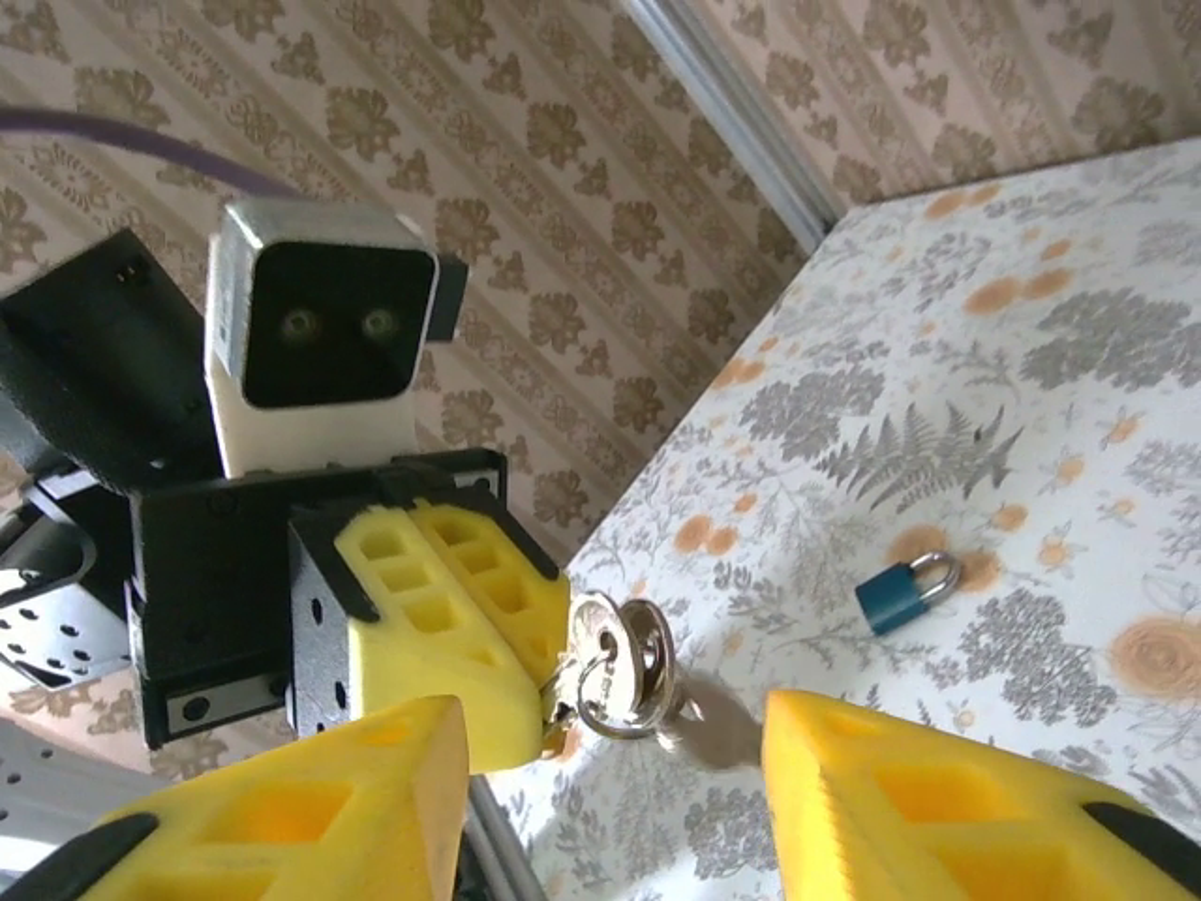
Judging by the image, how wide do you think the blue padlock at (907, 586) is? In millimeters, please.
32 mm wide.
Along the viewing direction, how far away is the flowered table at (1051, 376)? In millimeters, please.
It's 478 mm away.
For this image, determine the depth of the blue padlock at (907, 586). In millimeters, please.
432 mm.
